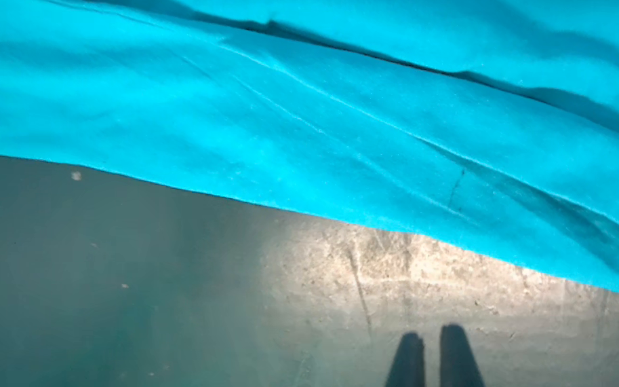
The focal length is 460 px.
Query: the depth at point [345, 100] (millimetres)?
Result: 184
Query: closest to cam between point [112, 22] and point [358, 113]?
Result: point [358, 113]
Query: closer one? point [77, 368] / point [81, 185]
Result: point [81, 185]
